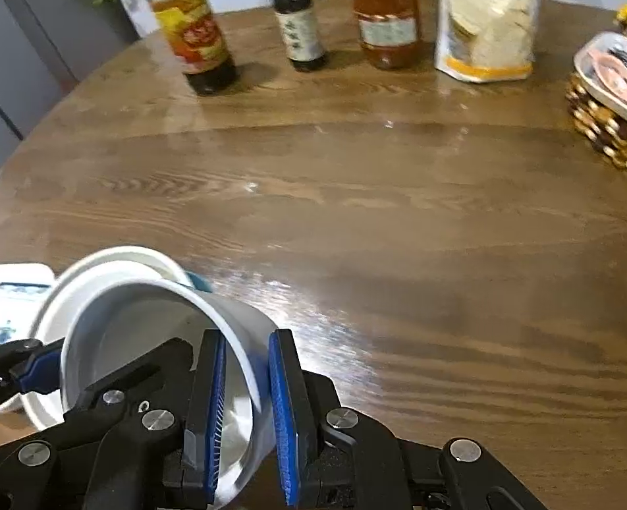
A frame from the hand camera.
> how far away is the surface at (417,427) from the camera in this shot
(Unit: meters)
0.225 m.
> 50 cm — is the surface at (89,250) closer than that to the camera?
Yep.
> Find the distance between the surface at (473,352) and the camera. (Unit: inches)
9.6 in.
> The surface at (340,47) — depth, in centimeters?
46.5 cm.
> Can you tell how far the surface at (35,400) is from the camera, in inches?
8.0 in.
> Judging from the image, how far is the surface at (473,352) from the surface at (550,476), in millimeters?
99 mm.
